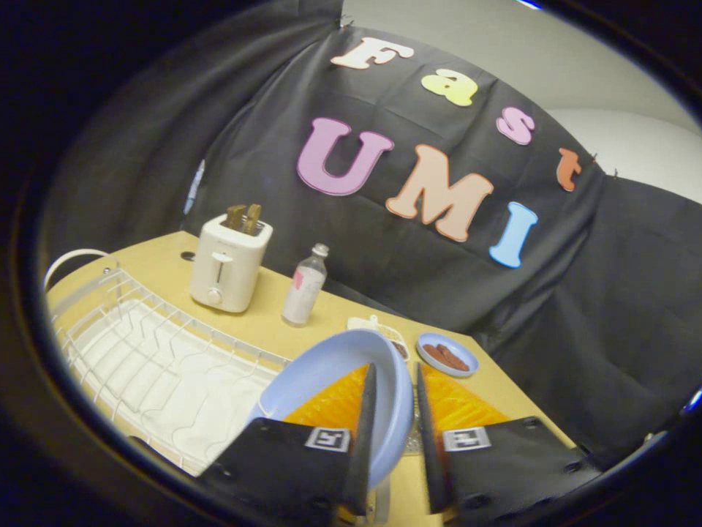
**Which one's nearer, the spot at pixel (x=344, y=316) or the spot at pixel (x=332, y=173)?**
spot at pixel (x=344, y=316)

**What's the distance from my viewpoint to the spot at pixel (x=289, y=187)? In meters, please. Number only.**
0.784

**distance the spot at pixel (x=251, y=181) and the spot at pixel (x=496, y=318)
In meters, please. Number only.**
1.185

